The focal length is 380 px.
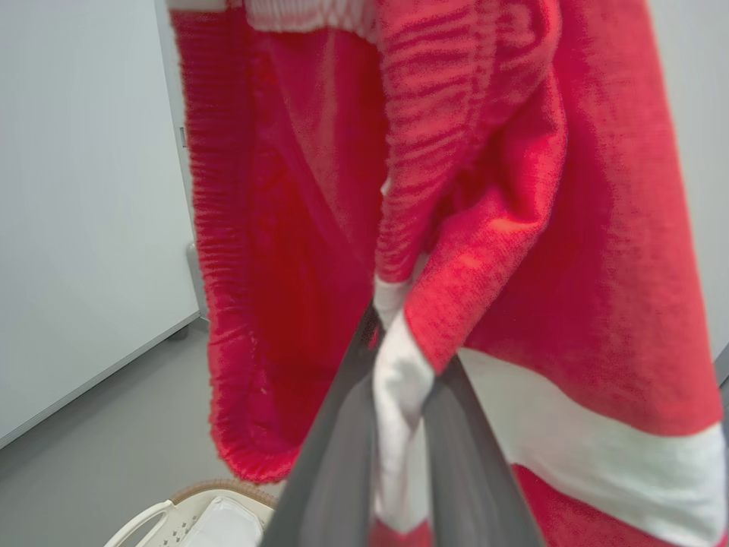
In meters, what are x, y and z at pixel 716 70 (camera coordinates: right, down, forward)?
(0.410, -0.238, 0.390)

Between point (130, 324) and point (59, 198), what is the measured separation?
0.265 metres

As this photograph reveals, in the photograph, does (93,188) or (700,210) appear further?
(93,188)

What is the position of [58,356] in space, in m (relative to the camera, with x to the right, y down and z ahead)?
(-0.488, 0.133, 0.608)

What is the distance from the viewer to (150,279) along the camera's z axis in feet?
2.353

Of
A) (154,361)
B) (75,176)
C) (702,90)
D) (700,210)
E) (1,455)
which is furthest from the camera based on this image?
(154,361)

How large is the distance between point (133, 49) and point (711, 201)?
835 mm

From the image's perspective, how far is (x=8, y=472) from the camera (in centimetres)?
60.0

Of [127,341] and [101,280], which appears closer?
[101,280]

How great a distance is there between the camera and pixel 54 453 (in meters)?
0.634

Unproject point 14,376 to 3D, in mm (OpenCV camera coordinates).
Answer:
(-516, 152, 559)

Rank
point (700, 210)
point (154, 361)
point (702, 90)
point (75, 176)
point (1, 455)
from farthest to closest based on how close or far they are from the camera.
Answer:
point (154, 361), point (1, 455), point (75, 176), point (700, 210), point (702, 90)

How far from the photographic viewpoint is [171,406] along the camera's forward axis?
2.399ft

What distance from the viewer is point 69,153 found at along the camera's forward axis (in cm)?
52.7

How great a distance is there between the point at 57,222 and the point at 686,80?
2.787ft

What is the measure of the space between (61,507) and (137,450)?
121mm

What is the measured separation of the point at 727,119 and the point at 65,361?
3.302ft

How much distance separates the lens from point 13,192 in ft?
1.594

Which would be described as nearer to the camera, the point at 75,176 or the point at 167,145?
the point at 75,176

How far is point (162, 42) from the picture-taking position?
586 mm

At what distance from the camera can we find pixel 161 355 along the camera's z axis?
839mm

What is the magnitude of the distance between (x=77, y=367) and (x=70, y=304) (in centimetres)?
12.1

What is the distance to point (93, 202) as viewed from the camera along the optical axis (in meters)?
0.579
